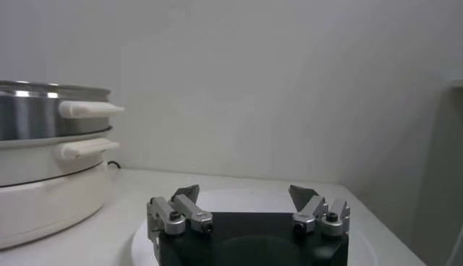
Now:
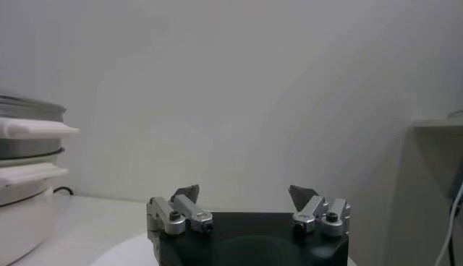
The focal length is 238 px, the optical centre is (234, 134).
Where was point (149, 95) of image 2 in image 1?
[178, 74]
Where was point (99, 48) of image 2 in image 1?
[129, 32]
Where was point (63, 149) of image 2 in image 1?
[111, 127]
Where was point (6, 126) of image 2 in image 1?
[71, 108]
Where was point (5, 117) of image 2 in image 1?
[68, 100]
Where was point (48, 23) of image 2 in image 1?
[83, 13]
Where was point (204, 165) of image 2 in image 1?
[233, 136]
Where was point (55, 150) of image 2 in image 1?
[106, 127]
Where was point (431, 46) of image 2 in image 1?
out of view
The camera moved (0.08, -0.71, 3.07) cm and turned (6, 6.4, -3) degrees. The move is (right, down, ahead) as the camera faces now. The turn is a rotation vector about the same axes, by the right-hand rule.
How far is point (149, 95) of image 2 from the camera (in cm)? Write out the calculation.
In image 1: (178, 74)
Lens distortion: small
With the camera's turn undone = (178, 74) rotated by (-6, -6.4, 3) degrees = (153, 95)
Disparity in x = 153 - 149 = 4 px, too small to triangulate
Depth ≈ 61.1 cm
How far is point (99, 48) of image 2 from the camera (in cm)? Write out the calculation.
In image 1: (129, 32)
Lens distortion: small
With the camera's turn undone = (129, 32) rotated by (-6, -6.4, 3) degrees = (106, 50)
Disparity in x = 106 - 99 = 7 px, too small to triangulate
Depth ≈ 61.5 cm
